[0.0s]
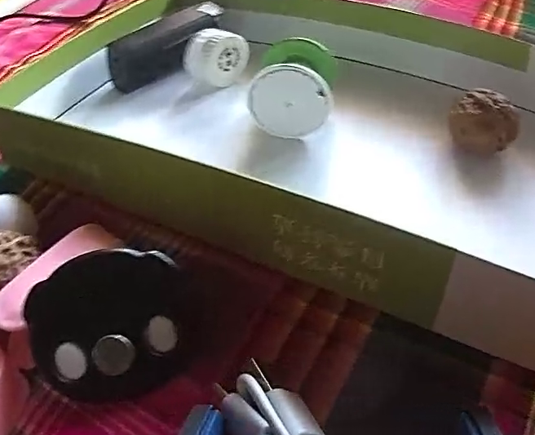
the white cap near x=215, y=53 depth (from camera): 23 cm
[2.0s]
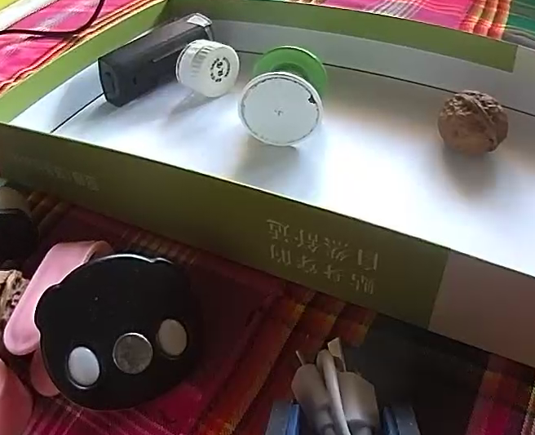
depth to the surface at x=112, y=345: 13 cm
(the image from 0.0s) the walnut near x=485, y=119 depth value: 18 cm
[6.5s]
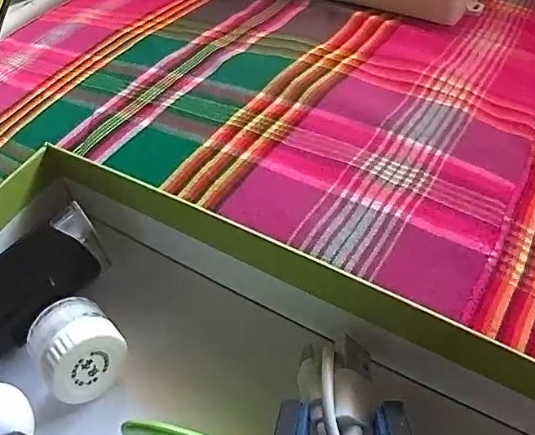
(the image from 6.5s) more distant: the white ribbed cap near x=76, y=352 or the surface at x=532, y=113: the surface at x=532, y=113
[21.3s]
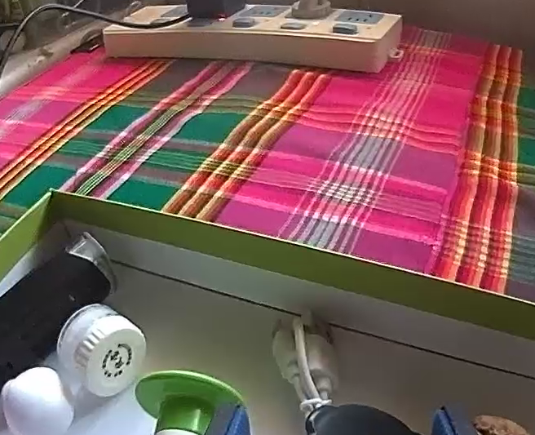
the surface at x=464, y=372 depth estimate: 15 cm
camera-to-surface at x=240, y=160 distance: 27 cm
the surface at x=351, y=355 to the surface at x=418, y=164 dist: 13 cm
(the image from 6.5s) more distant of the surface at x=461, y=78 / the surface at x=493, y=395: the surface at x=461, y=78
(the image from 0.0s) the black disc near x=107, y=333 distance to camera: 12 cm
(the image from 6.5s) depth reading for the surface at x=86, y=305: 14 cm
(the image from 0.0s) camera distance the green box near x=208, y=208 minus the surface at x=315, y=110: -4 cm
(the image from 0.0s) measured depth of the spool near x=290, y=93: 19 cm
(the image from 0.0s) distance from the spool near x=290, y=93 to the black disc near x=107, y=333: 12 cm
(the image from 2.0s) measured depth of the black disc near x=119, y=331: 13 cm
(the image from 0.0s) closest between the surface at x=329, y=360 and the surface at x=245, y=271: the surface at x=329, y=360
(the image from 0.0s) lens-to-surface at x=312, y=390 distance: 13 cm
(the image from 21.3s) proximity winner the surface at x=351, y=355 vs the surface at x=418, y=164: the surface at x=351, y=355
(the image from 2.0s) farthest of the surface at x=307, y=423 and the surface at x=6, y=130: the surface at x=6, y=130
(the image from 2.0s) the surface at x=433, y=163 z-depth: 20 cm
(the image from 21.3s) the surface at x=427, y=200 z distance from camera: 23 cm
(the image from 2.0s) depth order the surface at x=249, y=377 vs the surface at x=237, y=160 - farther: the surface at x=237, y=160
